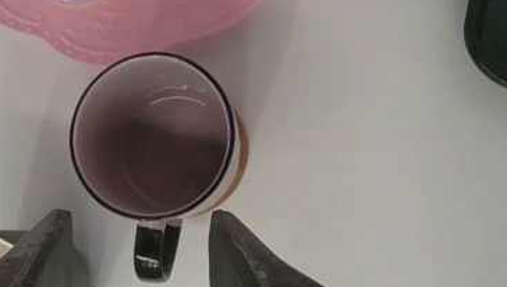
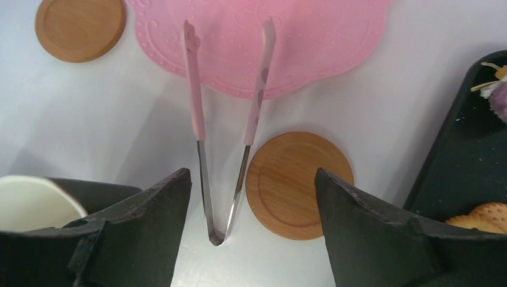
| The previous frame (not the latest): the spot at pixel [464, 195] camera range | 39.3 cm |
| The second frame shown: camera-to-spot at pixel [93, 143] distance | 23.6 cm |
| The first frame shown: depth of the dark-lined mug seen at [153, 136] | 39.6 cm |
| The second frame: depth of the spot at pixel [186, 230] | 21.9 cm |
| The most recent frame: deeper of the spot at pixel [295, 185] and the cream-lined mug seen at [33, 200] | The spot at pixel [295, 185] |
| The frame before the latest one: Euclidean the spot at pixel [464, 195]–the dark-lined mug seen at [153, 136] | 19.6 cm |
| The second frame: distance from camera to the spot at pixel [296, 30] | 23.8 cm |
